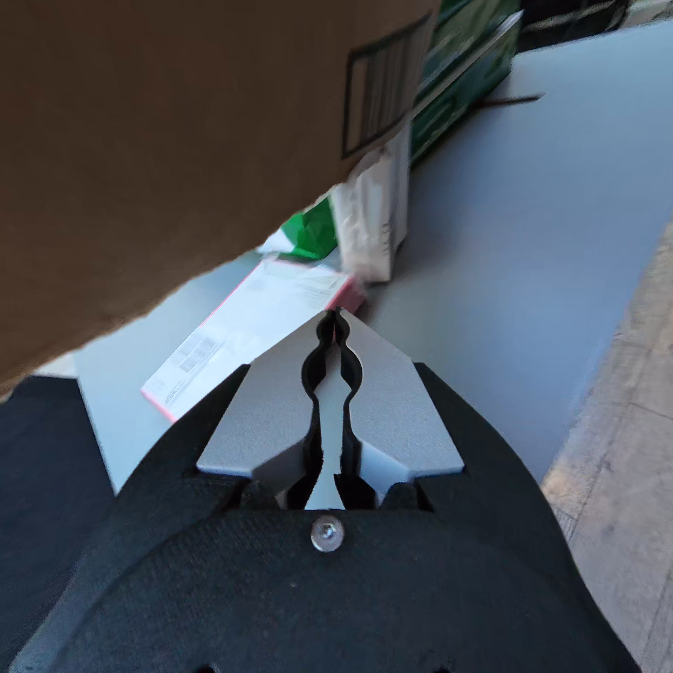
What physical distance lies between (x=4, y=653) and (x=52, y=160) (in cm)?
27.6

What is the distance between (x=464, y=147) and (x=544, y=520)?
401mm

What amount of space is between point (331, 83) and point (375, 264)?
134 millimetres

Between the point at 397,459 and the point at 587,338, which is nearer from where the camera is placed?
the point at 397,459

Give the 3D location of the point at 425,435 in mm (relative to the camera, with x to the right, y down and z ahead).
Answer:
(23, 25, 72)

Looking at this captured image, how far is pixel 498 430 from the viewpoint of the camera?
0.151 meters

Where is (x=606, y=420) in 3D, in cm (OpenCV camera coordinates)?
(80.1, 25.0, 83.6)

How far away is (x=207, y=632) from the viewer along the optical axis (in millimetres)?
40

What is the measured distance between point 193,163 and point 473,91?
1.470 feet

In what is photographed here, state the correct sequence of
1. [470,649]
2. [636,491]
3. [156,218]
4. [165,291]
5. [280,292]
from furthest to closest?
[636,491] > [280,292] > [165,291] > [156,218] > [470,649]

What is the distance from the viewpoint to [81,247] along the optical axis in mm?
78

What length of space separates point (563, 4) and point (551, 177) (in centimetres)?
232.9

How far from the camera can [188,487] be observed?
61mm

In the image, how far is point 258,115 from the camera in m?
0.094

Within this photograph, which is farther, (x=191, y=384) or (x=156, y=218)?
(x=191, y=384)

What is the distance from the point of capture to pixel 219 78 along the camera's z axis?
7.9 centimetres

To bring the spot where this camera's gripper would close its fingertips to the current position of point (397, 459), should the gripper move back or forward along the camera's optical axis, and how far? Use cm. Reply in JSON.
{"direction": "back", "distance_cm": 8.7}

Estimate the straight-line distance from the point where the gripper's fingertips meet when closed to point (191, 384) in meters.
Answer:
0.133

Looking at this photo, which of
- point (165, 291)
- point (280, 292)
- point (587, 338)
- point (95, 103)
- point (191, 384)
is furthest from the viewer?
point (280, 292)

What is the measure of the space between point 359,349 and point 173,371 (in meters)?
0.189

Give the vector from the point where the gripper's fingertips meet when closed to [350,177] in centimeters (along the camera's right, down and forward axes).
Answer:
(0.9, -8.3, 2.1)

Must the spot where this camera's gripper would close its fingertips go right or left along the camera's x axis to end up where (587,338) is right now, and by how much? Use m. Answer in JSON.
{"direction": "right", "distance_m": 0.145}

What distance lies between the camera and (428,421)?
7.5 centimetres

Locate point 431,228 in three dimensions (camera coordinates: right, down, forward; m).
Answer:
(0.091, -0.104, 0.270)

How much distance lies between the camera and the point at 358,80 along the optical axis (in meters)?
0.113

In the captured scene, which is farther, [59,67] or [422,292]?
[422,292]

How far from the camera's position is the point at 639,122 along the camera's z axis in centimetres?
25.5
